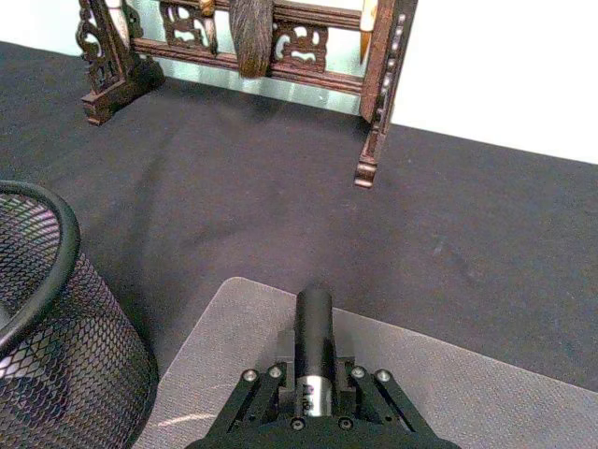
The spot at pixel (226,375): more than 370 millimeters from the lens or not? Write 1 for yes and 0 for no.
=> 0
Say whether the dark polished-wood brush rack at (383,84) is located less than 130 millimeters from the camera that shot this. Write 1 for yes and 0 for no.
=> 0
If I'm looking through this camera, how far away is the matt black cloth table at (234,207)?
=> 265 millimeters
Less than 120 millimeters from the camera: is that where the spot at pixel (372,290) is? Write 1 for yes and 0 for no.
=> 0
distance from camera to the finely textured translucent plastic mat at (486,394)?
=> 176 millimeters
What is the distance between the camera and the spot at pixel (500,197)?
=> 275 millimeters
